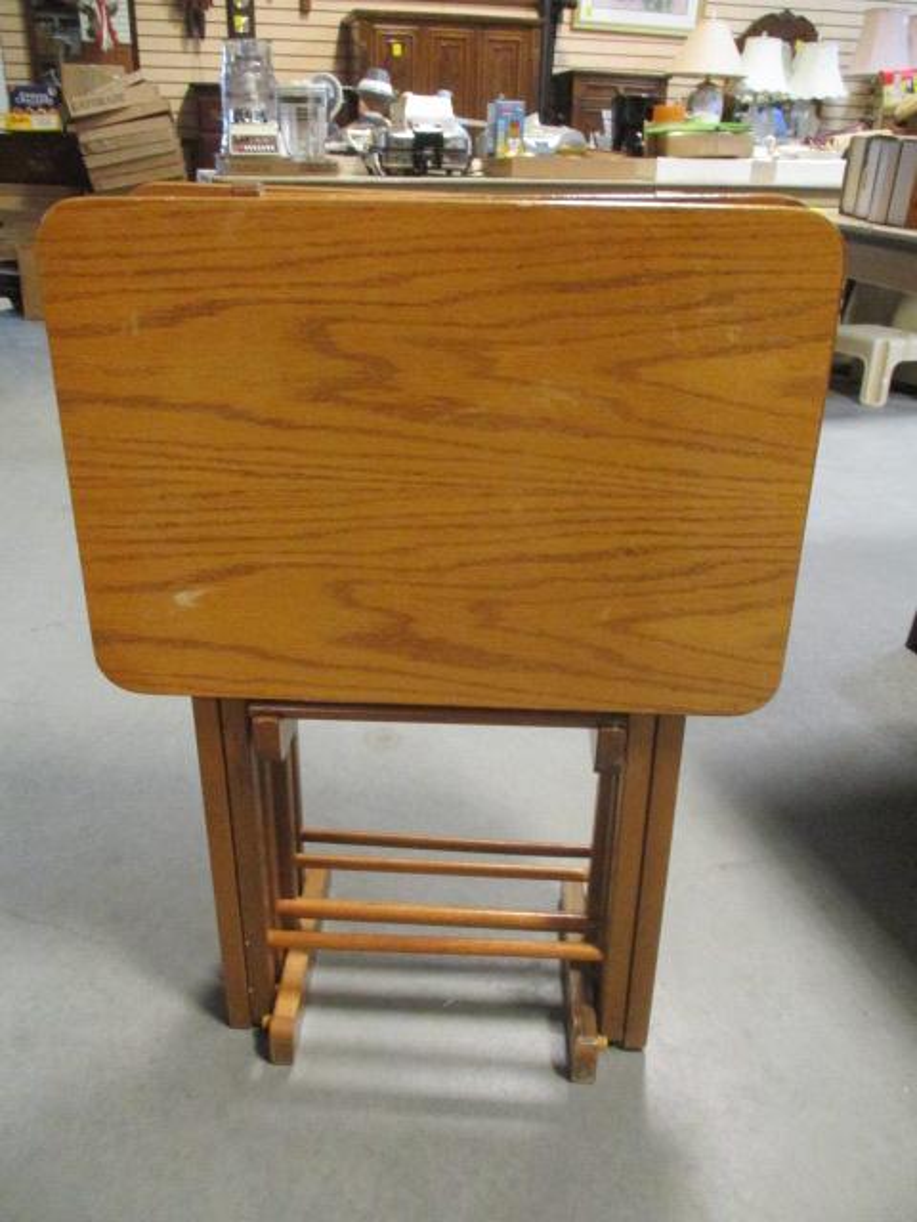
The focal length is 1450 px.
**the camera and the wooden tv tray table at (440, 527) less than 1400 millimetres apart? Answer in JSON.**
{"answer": true}

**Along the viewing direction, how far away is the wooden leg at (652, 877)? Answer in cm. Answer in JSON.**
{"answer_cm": 113.1}

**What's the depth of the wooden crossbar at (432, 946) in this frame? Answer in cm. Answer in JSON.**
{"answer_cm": 116.7}

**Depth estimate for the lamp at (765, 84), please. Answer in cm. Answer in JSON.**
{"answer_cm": 387.3}

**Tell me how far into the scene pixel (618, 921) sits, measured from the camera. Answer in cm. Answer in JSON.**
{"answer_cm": 115.0}

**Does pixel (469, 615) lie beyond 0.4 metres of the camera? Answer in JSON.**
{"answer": true}

